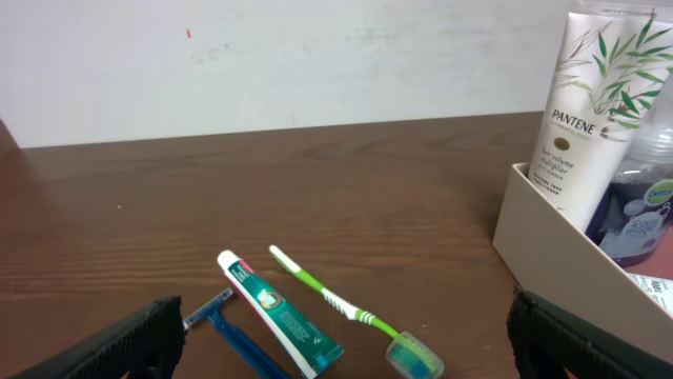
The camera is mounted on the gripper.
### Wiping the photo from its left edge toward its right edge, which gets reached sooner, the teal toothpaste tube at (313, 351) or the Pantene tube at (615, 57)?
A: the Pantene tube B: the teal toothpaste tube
B

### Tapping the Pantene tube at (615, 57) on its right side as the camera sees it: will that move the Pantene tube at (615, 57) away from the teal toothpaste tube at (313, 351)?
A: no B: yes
A

